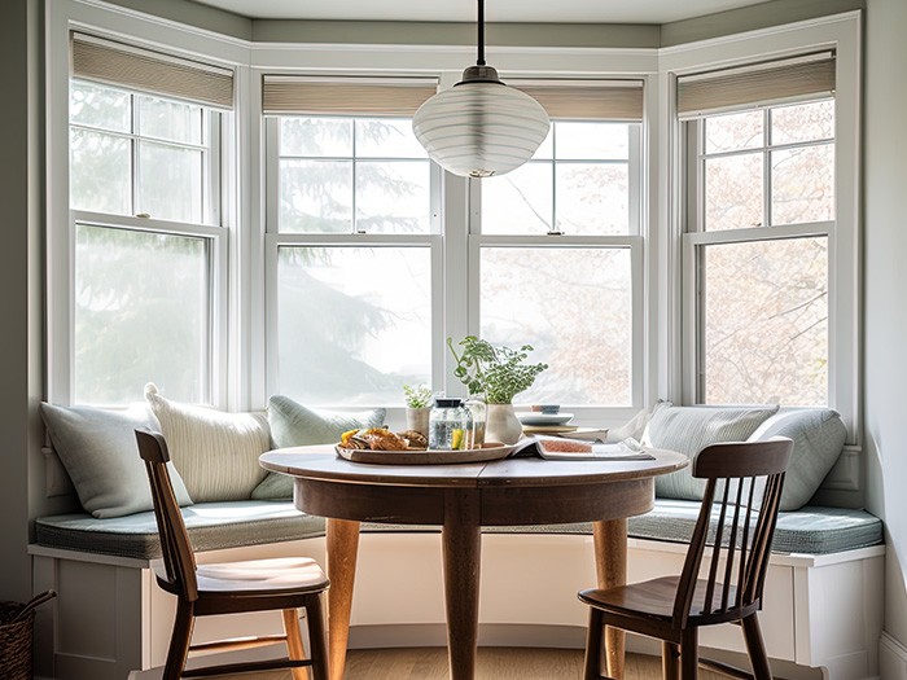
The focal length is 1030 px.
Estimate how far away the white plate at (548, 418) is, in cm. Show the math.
Edge pixels: (518, 418), (572, 419)
Real size ~ 20.3 cm
Size in pixels = sqrt((572 - 518)**2 + (419 - 418)**2) = 54 px
Distance = focal length * real size / size in pixels = 1030 * 20.3 / 54 = 387.2 cm
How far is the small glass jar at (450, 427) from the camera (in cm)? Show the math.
Edge pixels: (450, 397), (450, 451)
Real size ~ 15.4 cm
Size in pixels = 451 - 397 = 54 px
Distance = focal length * real size / size in pixels = 1030 * 15.4 / 54 = 293.7 cm
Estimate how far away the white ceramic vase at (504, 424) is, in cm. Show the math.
Edge pixels: (504, 403), (504, 444)
Real size ~ 12.8 cm
Size in pixels = 444 - 403 = 41 px
Distance = focal length * real size / size in pixels = 1030 * 12.8 / 41 = 321.6 cm
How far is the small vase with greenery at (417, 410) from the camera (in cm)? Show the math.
Edge pixels: (420, 384), (423, 436)
Real size ~ 16.4 cm
Size in pixels = sqrt((423 - 420)**2 + (436 - 384)**2) = 52 px
Distance = focal length * real size / size in pixels = 1030 * 16.4 / 52 = 324.8 cm
